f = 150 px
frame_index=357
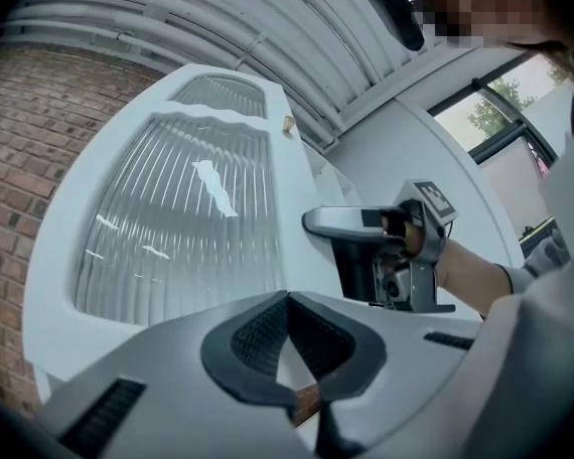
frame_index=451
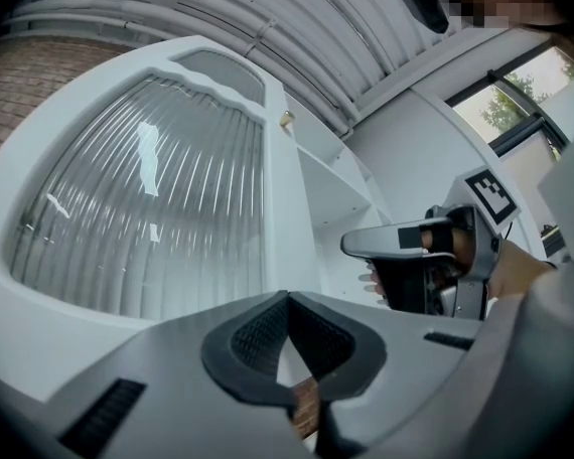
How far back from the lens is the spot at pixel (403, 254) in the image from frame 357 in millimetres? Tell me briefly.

It's roughly 143 mm from the lens.

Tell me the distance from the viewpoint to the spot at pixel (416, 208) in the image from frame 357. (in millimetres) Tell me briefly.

Around 128 mm.

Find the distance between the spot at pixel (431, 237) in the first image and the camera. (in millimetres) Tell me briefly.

Roughly 110 mm.

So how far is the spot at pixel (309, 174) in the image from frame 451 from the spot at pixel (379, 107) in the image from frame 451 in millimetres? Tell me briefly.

Around 1579 mm, point to point.

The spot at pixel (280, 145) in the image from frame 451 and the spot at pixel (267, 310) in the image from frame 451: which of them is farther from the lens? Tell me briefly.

The spot at pixel (280, 145) in the image from frame 451 is the farther one.

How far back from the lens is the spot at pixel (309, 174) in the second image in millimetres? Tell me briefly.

345 mm or so.

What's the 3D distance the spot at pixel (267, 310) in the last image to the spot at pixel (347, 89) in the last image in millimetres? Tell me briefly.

Straight line: 1883 mm.

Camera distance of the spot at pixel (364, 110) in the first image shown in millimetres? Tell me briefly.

1169 mm.

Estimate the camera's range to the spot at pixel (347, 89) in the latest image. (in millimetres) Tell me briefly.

1106 mm.

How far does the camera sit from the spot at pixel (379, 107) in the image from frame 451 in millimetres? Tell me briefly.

The spot at pixel (379, 107) in the image from frame 451 sits about 1101 mm away.

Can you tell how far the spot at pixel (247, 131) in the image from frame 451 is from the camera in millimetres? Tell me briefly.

Estimated at 183 mm.

